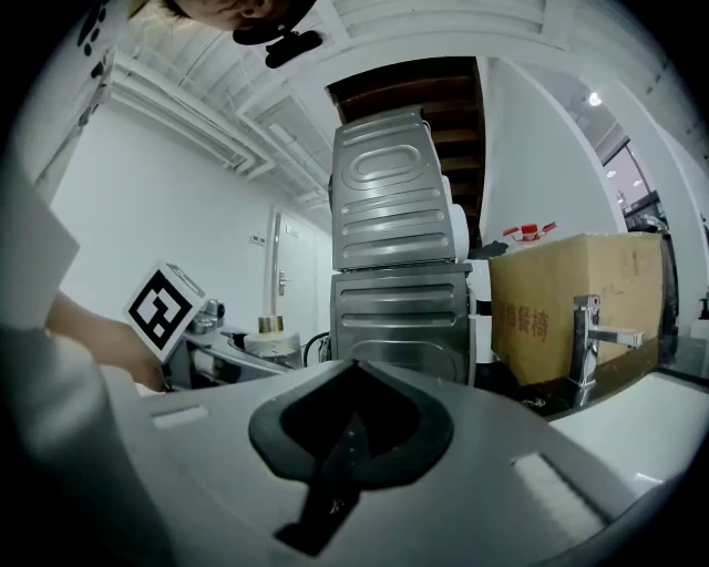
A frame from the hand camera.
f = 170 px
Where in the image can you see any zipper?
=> no zipper visible
